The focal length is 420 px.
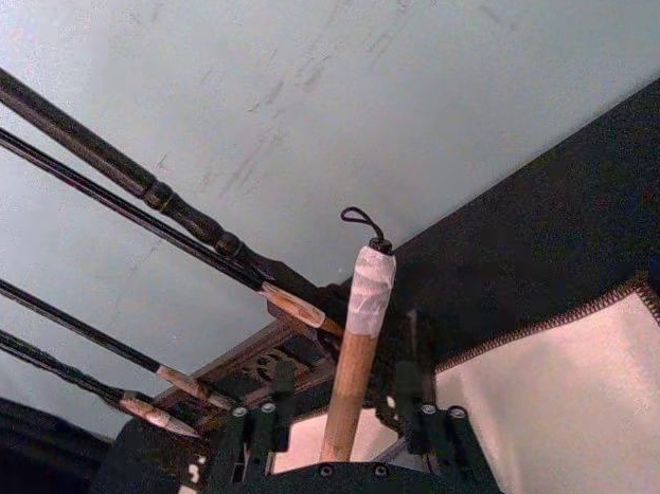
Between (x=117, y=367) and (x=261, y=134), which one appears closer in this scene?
(x=261, y=134)

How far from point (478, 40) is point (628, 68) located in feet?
0.33

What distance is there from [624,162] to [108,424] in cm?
100.9

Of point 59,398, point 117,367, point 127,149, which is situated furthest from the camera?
point 59,398

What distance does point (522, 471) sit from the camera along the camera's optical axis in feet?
0.65

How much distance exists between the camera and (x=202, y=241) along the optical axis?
0.20 m

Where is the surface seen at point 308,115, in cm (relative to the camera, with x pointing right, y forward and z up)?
(-1.7, 33.1, 10.4)

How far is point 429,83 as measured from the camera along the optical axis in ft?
0.98

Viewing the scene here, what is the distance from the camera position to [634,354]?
189mm

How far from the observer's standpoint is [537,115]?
0.30m

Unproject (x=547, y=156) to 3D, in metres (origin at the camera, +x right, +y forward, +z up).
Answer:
(0.162, 0.311, 0.068)

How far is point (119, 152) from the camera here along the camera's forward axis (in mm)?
188

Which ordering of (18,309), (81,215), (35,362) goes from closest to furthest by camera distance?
(35,362), (81,215), (18,309)

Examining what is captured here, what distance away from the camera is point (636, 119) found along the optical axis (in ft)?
0.86

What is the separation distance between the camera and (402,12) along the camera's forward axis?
0.27m

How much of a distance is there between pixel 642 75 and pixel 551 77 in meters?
0.06

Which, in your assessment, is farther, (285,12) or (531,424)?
(285,12)

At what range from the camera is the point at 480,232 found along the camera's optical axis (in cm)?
32.2

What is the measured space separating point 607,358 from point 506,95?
0.625 ft

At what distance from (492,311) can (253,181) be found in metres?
0.23

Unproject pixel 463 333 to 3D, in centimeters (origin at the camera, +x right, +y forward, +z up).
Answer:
(8.9, 27.8, -5.8)

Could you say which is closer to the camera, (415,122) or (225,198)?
(415,122)

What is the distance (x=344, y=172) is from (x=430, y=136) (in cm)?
7.8
